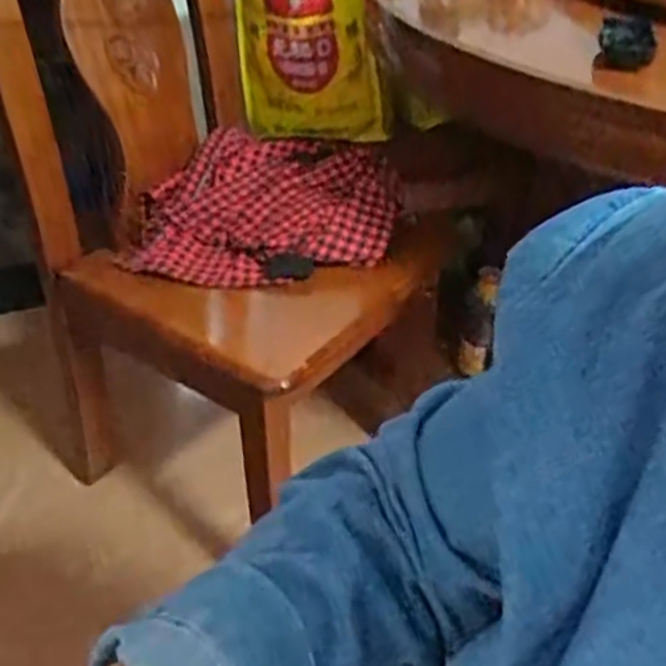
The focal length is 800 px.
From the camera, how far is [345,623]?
336 millimetres

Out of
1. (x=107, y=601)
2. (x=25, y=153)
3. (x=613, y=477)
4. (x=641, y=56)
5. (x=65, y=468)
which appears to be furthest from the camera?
(x=65, y=468)

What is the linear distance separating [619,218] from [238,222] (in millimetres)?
876

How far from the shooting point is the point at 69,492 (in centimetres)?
142.8

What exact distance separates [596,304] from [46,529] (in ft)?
4.020

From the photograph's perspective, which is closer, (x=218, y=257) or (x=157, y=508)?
(x=218, y=257)

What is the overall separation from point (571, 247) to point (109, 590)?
1188mm

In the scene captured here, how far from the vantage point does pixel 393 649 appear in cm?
36.5

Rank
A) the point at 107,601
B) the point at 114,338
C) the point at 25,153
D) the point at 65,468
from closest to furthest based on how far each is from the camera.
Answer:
the point at 25,153 < the point at 114,338 < the point at 107,601 < the point at 65,468

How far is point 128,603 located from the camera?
1.309m

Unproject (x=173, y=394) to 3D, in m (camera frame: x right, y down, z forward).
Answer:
(-0.272, 0.104, 1.383)

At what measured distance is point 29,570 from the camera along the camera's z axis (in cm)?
125.1

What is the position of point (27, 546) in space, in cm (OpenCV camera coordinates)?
(-47.2, 32.9, 126.6)

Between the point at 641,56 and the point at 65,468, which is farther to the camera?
the point at 65,468

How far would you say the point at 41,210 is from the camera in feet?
3.592

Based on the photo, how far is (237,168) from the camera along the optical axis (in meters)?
1.203

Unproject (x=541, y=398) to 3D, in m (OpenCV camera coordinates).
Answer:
(0.065, 0.020, 0.250)

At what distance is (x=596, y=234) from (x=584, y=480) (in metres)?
0.089

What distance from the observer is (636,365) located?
230mm

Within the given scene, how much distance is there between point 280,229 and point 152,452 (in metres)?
0.533

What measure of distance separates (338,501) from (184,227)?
2.699 ft

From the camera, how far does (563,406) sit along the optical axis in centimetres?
24.4
